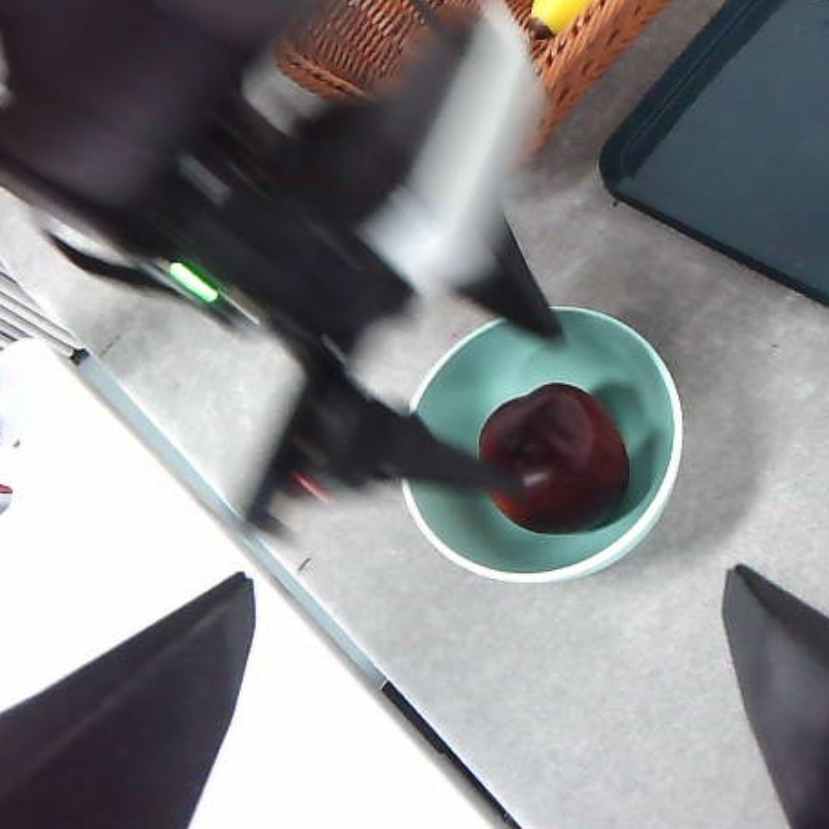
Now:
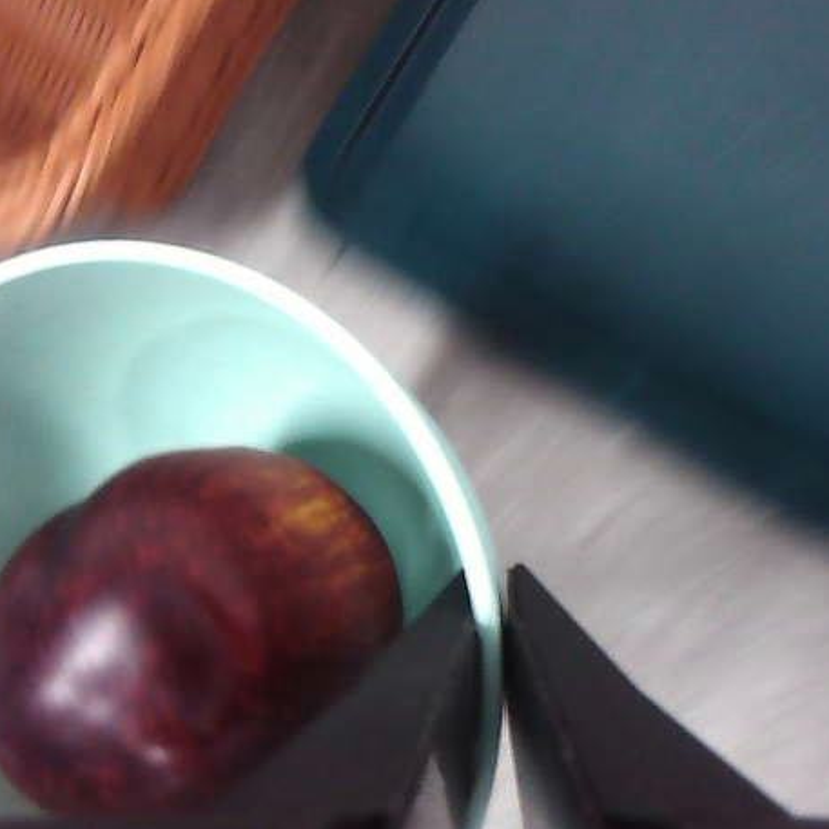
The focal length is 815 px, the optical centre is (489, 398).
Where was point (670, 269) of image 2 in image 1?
[824, 213]
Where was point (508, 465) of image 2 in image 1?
[710, 317]
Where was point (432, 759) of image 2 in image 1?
on the gripper
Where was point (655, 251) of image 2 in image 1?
[816, 203]
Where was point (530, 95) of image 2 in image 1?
[746, 121]
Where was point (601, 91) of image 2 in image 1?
[791, 120]
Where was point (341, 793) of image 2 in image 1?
on the gripper
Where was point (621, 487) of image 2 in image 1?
[780, 330]
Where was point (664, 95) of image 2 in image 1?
out of view
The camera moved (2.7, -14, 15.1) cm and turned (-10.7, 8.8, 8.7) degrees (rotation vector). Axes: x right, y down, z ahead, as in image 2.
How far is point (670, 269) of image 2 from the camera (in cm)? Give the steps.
In image 1: (824, 213)
Lens distortion: small
With the camera's turn undone = (824, 213) rotated by (10.7, -8.8, -8.7) degrees = (659, 16)
Parallax in y = 16 - 269 = -253 px
Pixels from centre = 16 - 398 = -382 px
Depth = (focal length * move down - pixels from centre * move ahead) / parallax = (815 * (-14) - (-382) * 15.1) / (-253) = (-11410 - (-5768.2)) / (-253) = -5641.8 / (-253) = 22.3 cm
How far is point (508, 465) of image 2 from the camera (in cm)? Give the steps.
In image 1: (710, 317)
Lens distortion: small
With the camera's turn undone = (710, 317) rotated by (10.7, -8.8, -8.7) degrees = (560, 139)
Parallax in y = 139 - 465 = -326 px
Pixels from centre = 139 - 398 = -259 px
Depth = (focal length * move down - pixels from centre * move ahead) / parallax = (815 * (-14) - (-259) * 15.1) / (-326) = (-11410 - (-3910.9)) / (-326) = -7499.1 / (-326) = 23.0 cm
